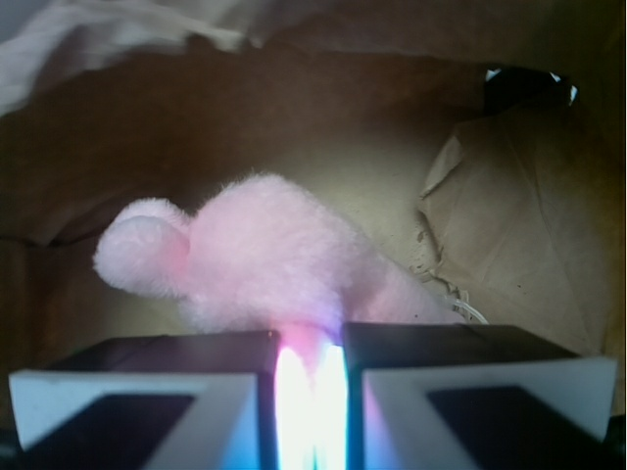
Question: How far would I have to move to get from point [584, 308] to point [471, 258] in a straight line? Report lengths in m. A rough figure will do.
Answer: approx 0.05m

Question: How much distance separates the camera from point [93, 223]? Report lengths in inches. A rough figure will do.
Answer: Maybe 6in.

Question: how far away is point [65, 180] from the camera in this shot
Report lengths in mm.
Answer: That's 129mm.

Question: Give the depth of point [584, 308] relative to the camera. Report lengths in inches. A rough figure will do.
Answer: Around 5in.

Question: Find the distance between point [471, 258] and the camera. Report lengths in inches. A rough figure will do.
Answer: Estimated at 6in.

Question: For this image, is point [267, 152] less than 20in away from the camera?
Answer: Yes.

